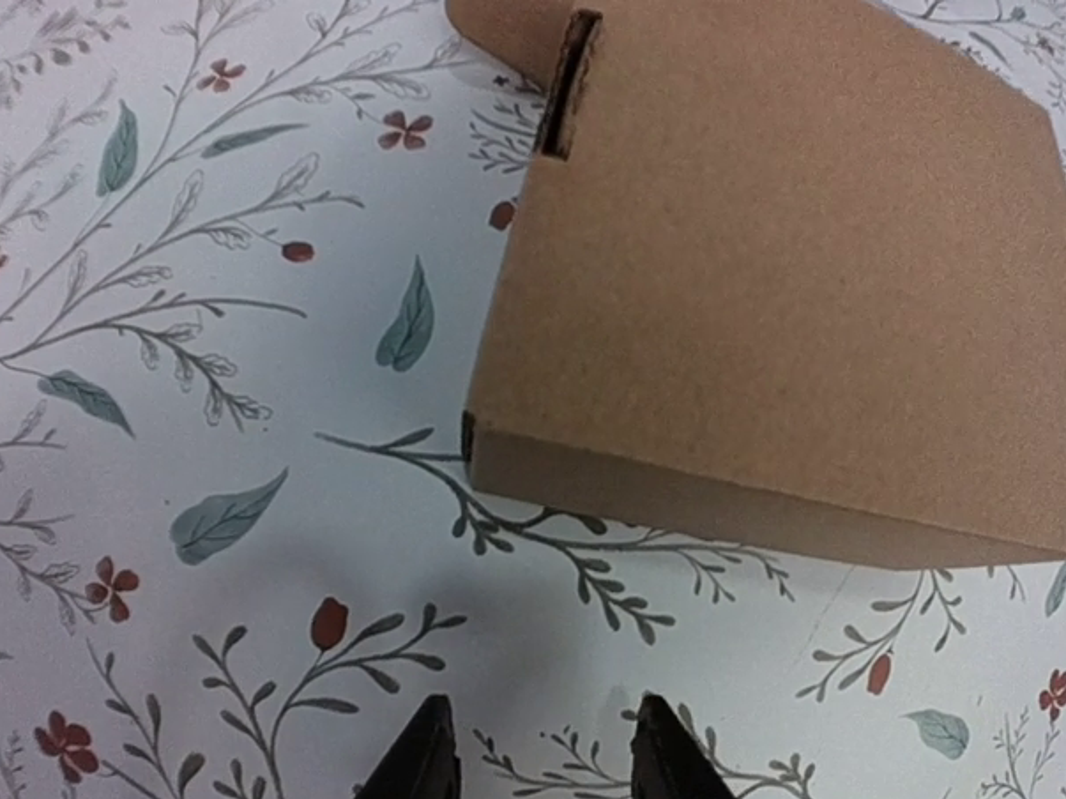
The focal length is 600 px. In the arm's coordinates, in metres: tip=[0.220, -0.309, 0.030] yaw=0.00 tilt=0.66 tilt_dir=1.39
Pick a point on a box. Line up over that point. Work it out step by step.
Box: at (787, 322)
Going straight down, the gripper lands at: (528, 690)
Error right in the picture: about 0.026 m
Error up in the picture: about 0.058 m
Picture right, in the arm's axes = (cos(yaw), sin(yaw)) = (cos(0.00), sin(0.00)) = (1.000, 0.000)
Picture up, in the arm's axes = (-sin(yaw), cos(yaw)) = (0.000, 1.000)
Move = error right * picture right + error up * picture up = 0.026 * (1.000, 0.000) + 0.058 * (0.000, 1.000) = (0.026, 0.058) m
Target = tip + move = (0.220, -0.309) + (0.026, 0.058) = (0.246, -0.251) m
Length of the move = sqrt(0.026^2 + 0.058^2) = 0.064 m
Lined up already (within 0.02 m)? 0.064 >= 0.02, so no
